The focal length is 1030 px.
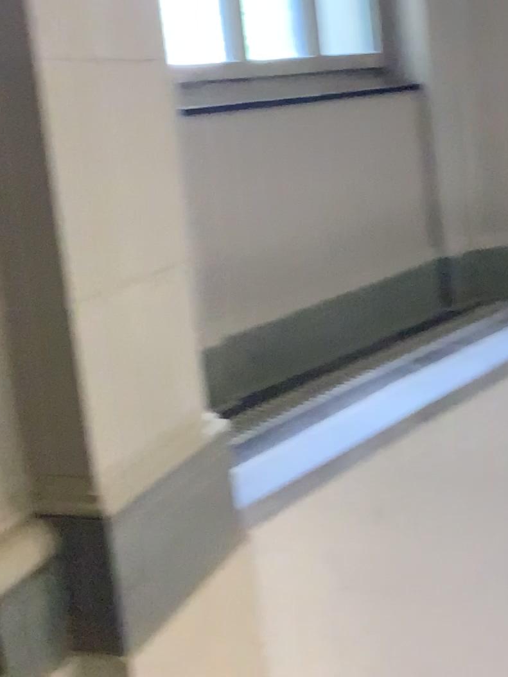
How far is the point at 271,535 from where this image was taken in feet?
9.71

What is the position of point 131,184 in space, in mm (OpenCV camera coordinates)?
(-286, -362, 2386)

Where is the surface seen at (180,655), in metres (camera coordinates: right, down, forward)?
(-0.17, 0.74, 2.46)

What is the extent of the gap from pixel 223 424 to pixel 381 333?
1724 millimetres

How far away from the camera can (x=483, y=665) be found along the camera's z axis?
13.6 ft

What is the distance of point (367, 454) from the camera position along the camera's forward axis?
3.36 m

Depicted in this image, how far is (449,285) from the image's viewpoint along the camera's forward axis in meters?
4.98

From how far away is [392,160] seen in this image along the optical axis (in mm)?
4845

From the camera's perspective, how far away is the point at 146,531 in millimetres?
2337

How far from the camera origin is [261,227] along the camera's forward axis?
161 inches

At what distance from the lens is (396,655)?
3607 mm

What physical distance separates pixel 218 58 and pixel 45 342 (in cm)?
214

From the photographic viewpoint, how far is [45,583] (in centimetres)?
221

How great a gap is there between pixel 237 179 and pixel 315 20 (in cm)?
101

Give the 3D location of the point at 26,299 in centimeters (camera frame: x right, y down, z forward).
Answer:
(-48, -8, 216)
